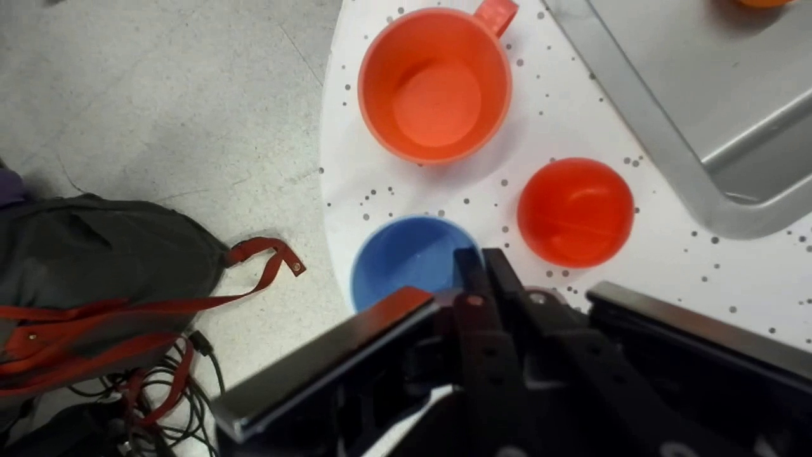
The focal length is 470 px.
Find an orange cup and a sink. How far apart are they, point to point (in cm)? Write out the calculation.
Orange cup: pixel (438, 95), depth ≈ 20.5 cm
Sink: pixel (632, 95), depth ≈ 19.6 cm
Offset in the image plane ≈ 8.1 cm
Depth offset = 20.5 - 19.6 = 0.9 cm
Total distance = sqrt(offset in the image plane^2 + depth offset^2) = sqrt(8.1^2 + 0.9^2) = 8.1 cm
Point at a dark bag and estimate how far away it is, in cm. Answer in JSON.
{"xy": [107, 254], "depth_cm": 60.5}
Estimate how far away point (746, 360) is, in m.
0.096
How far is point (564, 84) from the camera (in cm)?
20.1
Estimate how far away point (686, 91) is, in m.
0.251
